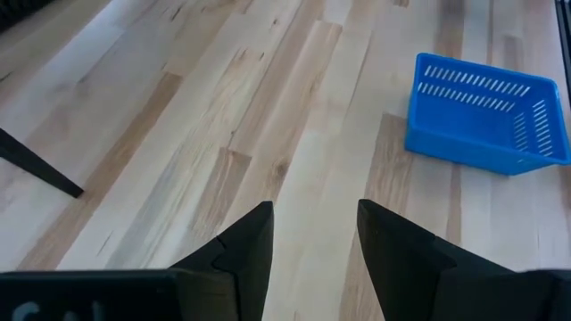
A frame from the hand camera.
What's the distance from my viewpoint to the spot at 273,159? Its depth is about 0.336 m.
For the log: distance between the spot at 470,148 and the spot at 223,59? 0.331 m or so.
Range to the spot at 470,148? Close to 0.302 m.
How far is the spot at 223,59 from me, looking through this camera? The depth is 0.409 m.
